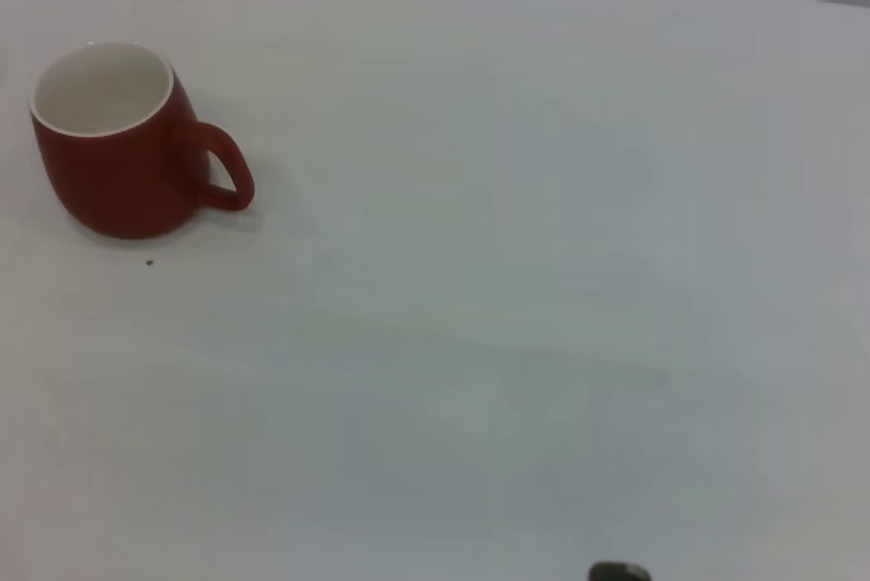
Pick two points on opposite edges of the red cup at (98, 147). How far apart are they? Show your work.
Physical size ≈ 9.0 cm
Opposite edges: (44, 164), (195, 118)
Size in the image = √((195 - 44)² + (164 - 118)²) = 158 px
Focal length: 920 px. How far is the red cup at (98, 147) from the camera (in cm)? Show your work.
Distance = focal length × physical size / size in the image = 920 × 9.0 / 158 = 52.4 cm
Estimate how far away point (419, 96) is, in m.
0.657
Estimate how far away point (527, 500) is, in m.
0.500
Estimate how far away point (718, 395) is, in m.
0.535
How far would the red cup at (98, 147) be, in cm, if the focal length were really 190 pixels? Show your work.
Distance = focal length × physical size / size in the image = 190 × 9.0 / 158 = 10.8 cm
